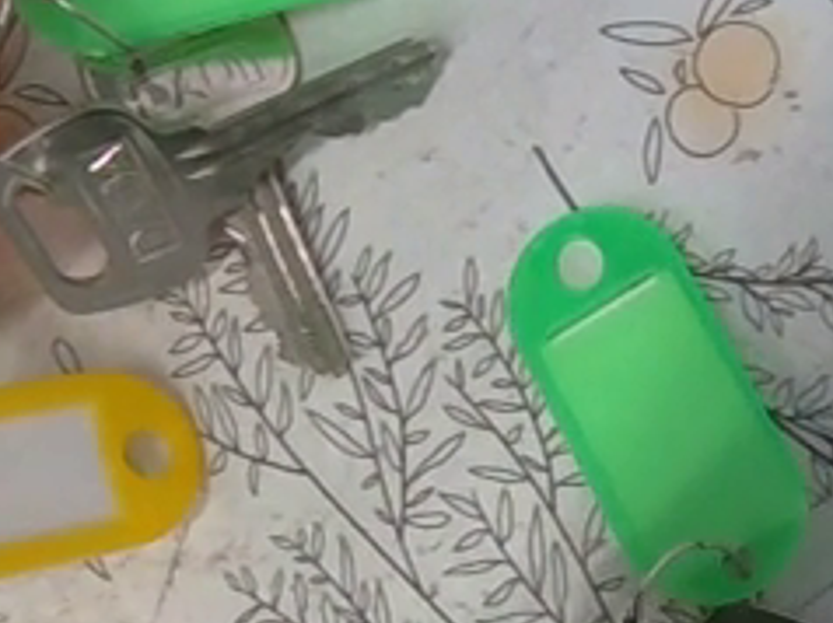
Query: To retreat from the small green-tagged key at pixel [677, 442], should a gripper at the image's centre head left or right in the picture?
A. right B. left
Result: B. left
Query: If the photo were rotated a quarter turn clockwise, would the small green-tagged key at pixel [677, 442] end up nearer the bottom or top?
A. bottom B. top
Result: A. bottom
